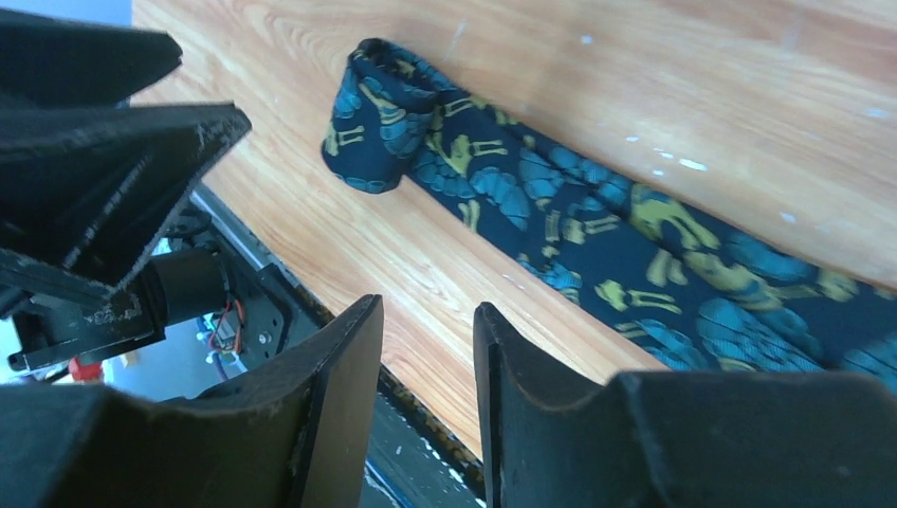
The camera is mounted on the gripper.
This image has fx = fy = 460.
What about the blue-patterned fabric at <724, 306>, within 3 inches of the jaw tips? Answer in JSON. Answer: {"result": false}
